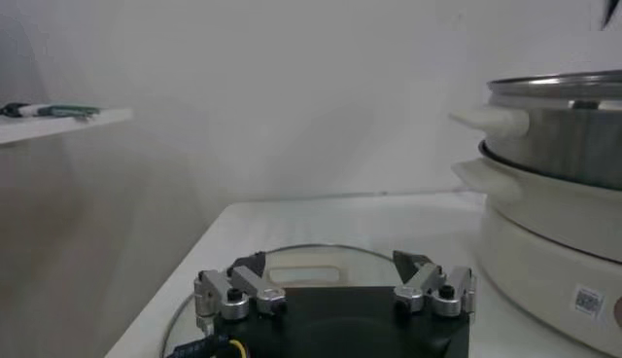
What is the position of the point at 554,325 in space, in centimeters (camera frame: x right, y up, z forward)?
(21.2, -12.3, 27.7)

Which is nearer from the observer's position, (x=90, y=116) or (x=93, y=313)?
(x=90, y=116)

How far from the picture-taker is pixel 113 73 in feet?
2.06

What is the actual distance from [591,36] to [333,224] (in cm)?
54.6

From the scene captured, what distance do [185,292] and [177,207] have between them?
1.175 feet

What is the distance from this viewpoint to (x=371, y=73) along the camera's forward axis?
59.2 cm

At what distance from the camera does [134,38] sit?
0.60 m

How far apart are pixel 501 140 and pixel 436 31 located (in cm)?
34.1

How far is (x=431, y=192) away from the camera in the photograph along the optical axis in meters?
0.66

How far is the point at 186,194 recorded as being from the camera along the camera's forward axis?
69.9cm

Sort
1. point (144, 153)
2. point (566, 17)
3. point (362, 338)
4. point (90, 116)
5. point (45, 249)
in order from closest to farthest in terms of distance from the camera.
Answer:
point (362, 338)
point (90, 116)
point (566, 17)
point (144, 153)
point (45, 249)

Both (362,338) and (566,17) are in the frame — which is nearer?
(362,338)

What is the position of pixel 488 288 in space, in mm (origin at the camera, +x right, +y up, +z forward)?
(195, -114, 350)

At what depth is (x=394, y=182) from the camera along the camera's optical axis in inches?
25.85

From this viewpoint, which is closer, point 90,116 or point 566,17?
point 90,116

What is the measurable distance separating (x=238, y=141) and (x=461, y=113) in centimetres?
44.5

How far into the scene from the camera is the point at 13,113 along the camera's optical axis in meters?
0.50

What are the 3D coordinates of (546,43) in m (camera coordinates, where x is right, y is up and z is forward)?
(0.411, 0.245, 0.554)

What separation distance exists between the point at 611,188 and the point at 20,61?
0.92m

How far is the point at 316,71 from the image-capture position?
0.60 m

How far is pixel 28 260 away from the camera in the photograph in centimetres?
77.8

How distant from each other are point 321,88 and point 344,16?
5.08 inches

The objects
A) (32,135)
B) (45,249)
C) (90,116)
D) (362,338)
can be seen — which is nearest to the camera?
(362,338)
